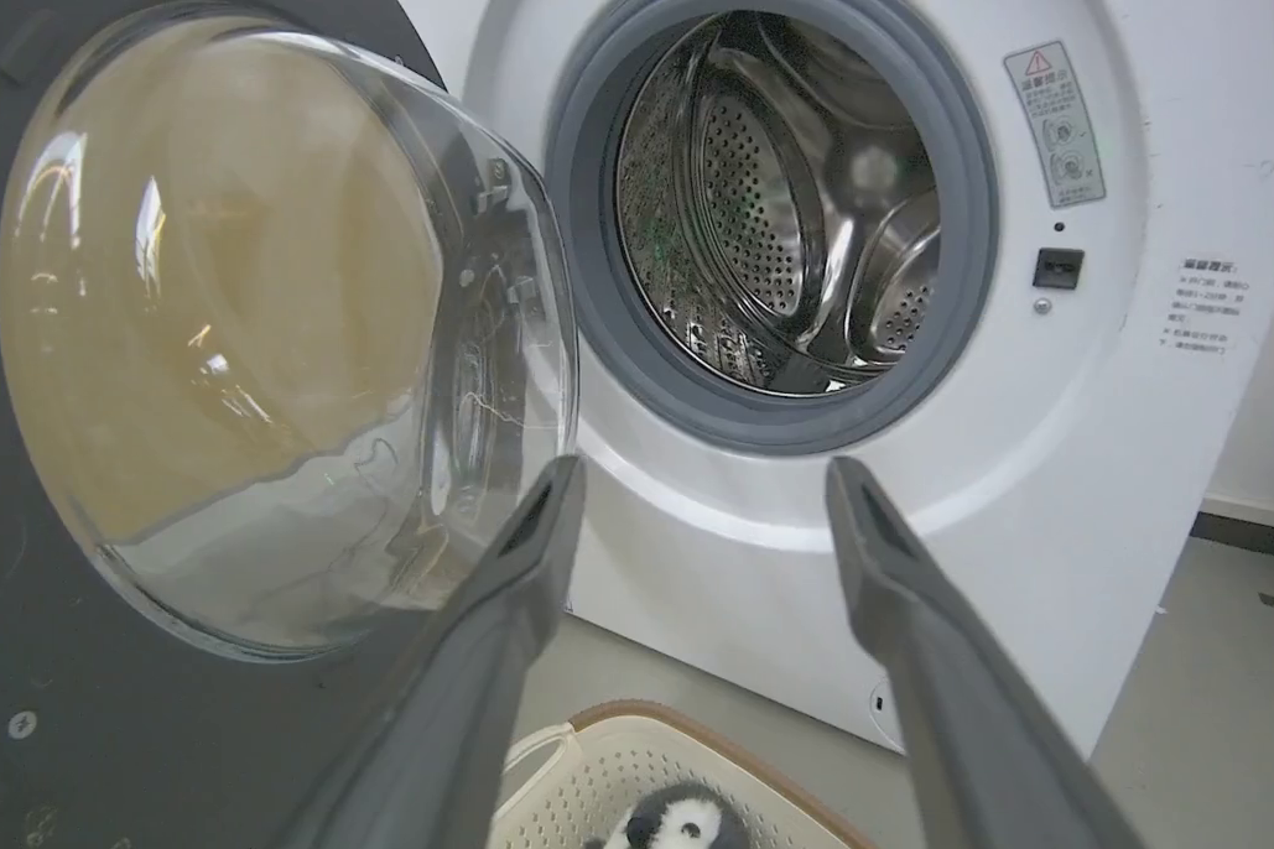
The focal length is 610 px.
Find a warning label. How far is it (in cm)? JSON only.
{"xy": [1055, 123], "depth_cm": 30.1}
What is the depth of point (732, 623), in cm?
58.6
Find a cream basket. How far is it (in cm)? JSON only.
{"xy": [667, 722], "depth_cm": 47.2}
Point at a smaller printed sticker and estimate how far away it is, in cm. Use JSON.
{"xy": [1204, 303], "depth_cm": 29.0}
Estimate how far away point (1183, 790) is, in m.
0.54
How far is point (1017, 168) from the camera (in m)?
0.32
